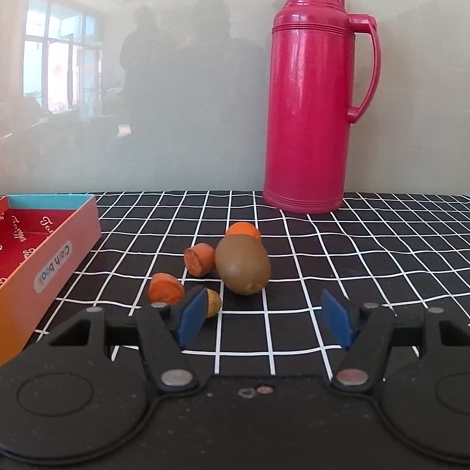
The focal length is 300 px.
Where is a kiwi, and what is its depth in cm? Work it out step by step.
Pixel: (242, 263)
Edges: (216, 268), (269, 259)
Apparent size = sqrt((269 - 216)^2 + (268 - 259)^2) = 54 px
Actual size: about 4.7 cm
Distance = focal length * actual size / apparent size = 300 * 4.7 / 54 = 26.1 cm
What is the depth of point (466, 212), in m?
0.482
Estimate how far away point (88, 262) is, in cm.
28.9
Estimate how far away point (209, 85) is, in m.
0.472
